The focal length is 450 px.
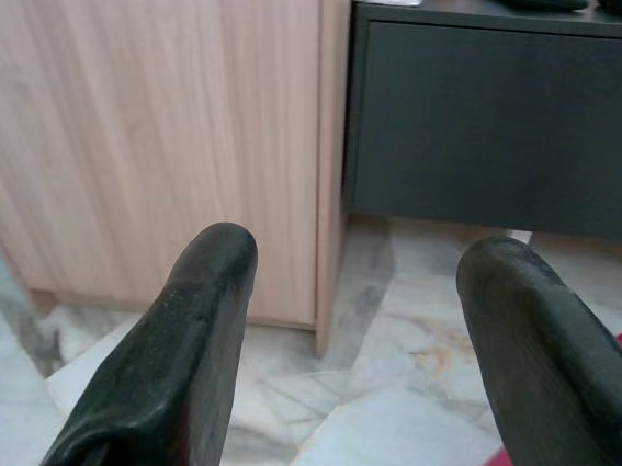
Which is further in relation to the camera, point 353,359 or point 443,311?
point 443,311

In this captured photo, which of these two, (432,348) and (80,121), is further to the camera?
(432,348)

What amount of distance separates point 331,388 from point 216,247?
746 millimetres

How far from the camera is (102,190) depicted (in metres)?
0.671

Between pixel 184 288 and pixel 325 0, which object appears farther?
pixel 325 0

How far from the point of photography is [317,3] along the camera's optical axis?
18.27 inches

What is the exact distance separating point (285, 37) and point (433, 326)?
63.7 cm

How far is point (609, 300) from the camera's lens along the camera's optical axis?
0.958 metres

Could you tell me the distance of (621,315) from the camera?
3.039 ft

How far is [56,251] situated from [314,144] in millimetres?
505

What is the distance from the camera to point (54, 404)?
2.489 feet

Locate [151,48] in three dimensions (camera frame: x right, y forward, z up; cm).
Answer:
(-18.4, 52.6, 21.4)

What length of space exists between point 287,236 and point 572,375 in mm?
612

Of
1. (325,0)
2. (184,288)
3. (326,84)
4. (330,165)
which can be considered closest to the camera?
(184,288)

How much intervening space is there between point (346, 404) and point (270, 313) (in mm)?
204

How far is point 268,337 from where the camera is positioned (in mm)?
873

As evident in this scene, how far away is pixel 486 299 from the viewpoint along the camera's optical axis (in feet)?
0.298

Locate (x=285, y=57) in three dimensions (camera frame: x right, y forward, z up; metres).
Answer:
(-0.028, 0.505, 0.197)

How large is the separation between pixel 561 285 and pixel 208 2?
0.503 meters

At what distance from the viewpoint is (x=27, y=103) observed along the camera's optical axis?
60.1cm

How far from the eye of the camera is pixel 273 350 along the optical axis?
850 millimetres

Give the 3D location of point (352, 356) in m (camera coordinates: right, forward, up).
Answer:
(0.079, 0.839, -0.235)

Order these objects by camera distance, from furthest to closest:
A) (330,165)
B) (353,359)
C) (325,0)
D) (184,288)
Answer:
(353,359) > (330,165) > (325,0) > (184,288)
